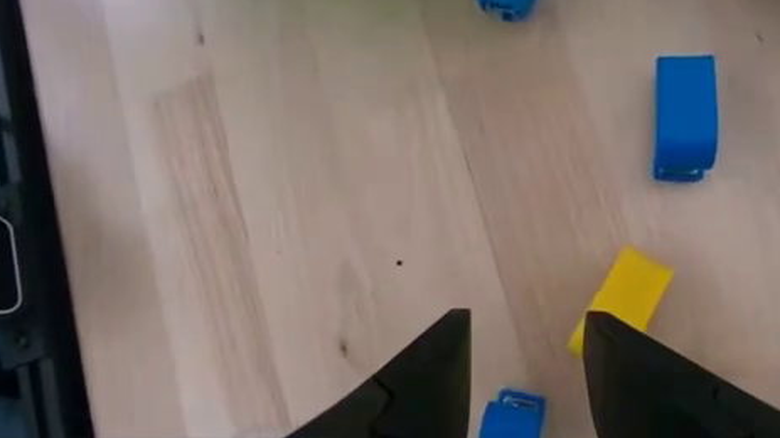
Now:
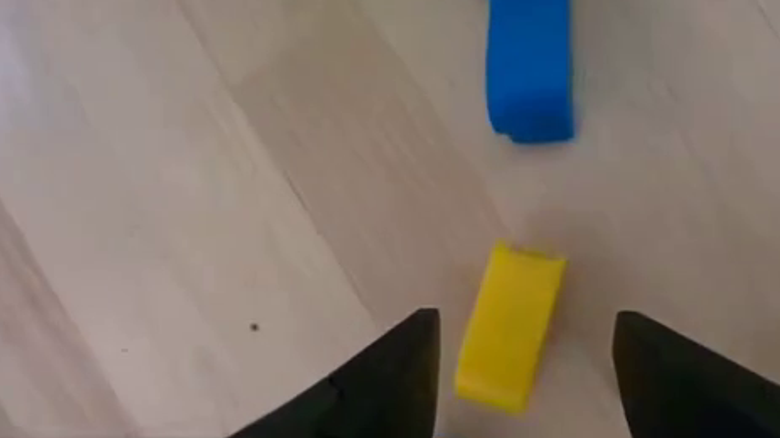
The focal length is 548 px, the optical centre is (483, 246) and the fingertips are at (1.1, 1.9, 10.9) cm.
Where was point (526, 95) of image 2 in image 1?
[684, 146]
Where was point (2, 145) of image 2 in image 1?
[238, 68]
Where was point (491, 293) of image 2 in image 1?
[615, 280]
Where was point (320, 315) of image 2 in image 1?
[457, 268]
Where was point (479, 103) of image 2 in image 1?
[635, 140]
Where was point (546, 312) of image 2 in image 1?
[652, 305]
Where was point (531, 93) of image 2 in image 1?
[688, 146]
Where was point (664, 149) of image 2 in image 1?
[764, 211]
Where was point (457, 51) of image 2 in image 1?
[626, 101]
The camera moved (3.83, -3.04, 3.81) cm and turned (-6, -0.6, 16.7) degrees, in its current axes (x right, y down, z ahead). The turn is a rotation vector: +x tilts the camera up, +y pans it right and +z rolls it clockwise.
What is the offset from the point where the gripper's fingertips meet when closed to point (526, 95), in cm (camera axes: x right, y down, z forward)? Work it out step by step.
Match in image 1: (684, 146)
Lens distortion: small
Without the rotation = (684, 146) rotated by (6, 0.6, -16.7) degrees = (650, 29)
Parallax in x = 650 - 526 = 124 px
Pixels from centre = 650 - 483 = 167 px
Depth = (focal length * move right - pixels from centre * move ahead) / parallax = (548 * 3.83 - 167 * 3.81) / 124 = (2098.84 - 636.27) / 124 = 1462.57 / 124 = 11.8 cm
Right of the camera = (x - centre x) * depth / focal length = (526 - 483) * 11.8 / 548 = 0.9 cm
Down from the camera = (y - centre y) * depth / focal length = (95 - 246) * 11.8 / 548 = -3.3 cm
Offset = (right, down, depth) - fingertips = (0.9, -3.3, 11.8) - (1.1, 1.9, 10.9) = (-0.2, -5.2, 0.9) cm
Between the fingers? no
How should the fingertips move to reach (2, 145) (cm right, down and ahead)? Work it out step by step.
Match in image 1: (238, 68)
Lens distortion: small
Without the rotation = (238, 68) rotated by (6, 0.6, -16.7) degrees = (187, 85)
Parallax in x = 187 - 2 = 185 px
Pixels from centre = 187 - 483 = -296 px
Depth = (focal length * move right - pixels from centre * move ahead) / parallax = (548 * 3.83 - (-296) * 3.81) / 185 = (2098.84 - (-1127.76)) / 185 = 3226.6 / 185 = 17.4 cm
Right of the camera ≈ -15.5 cm
Down from the camera ≈ -3.3 cm
Offset = (right, down, depth) - fingertips = (-15.5, -3.3, 17.4) - (1.1, 1.9, 10.9) = (-16.6, -5.2, 6.5) cm
Between the fingers? no
